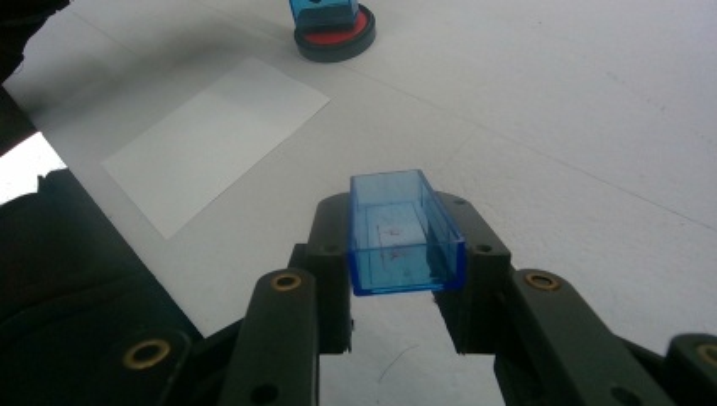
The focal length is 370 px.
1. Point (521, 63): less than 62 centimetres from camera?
yes
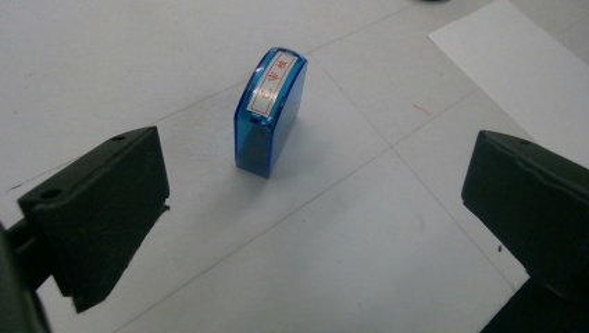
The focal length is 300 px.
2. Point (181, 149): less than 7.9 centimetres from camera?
no
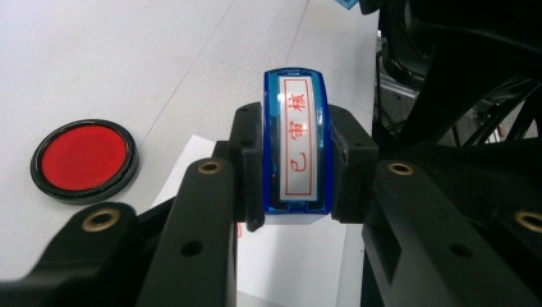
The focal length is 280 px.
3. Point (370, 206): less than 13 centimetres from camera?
yes
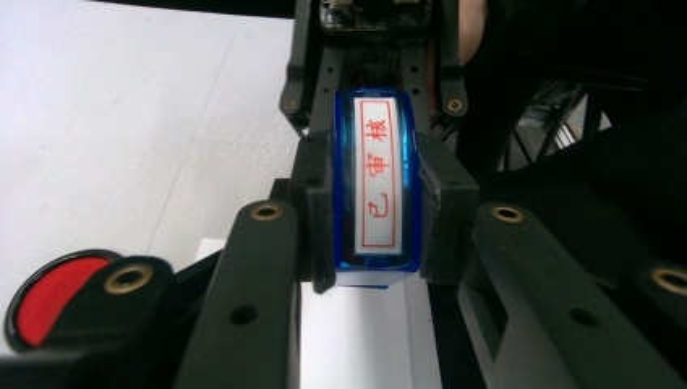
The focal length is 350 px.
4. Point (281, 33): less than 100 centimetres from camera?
yes
